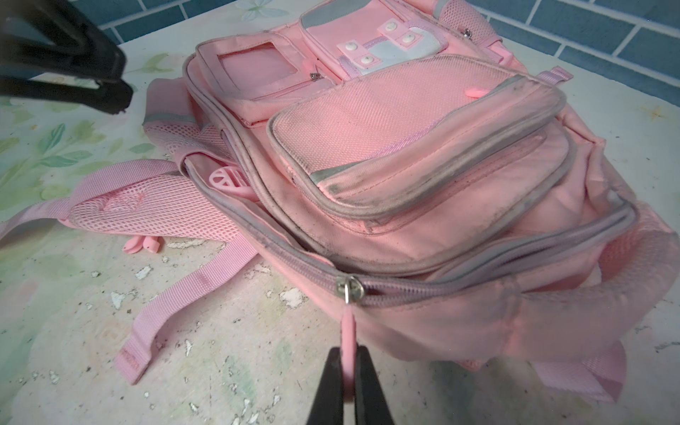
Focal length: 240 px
What's the z-distance of the shoulder straps near [184, 210] from the camera? Roughly is fine. Spell it out. Answer: Nineteen centimetres
From where the camera stands, is the spot at pixel [247, 151] or the spot at pixel [339, 275] closer? Answer: The spot at pixel [339, 275]
Work out how far the spot at pixel [366, 113] is from the camera's viewpoint. Roughly is fine. Spell it out. Answer: Twenty centimetres
Going by depth from the camera, is the spot at pixel [300, 34] the nearer one relative to the spot at pixel [84, 329]? (yes/no) Answer: No
What is the true 3D distance from the spot at pixel [127, 199] to the shoulder straps near [184, 210]? Roughly is fine. Spell it out. Answer: Five centimetres
Distance of the spot at pixel [221, 44] from the lens? Roughly is fine. Spell it out. Answer: Twenty-eight centimetres
Depth estimate for the spot at pixel [127, 199], please. Roughly is fine. Spell it out. Answer: Nineteen centimetres
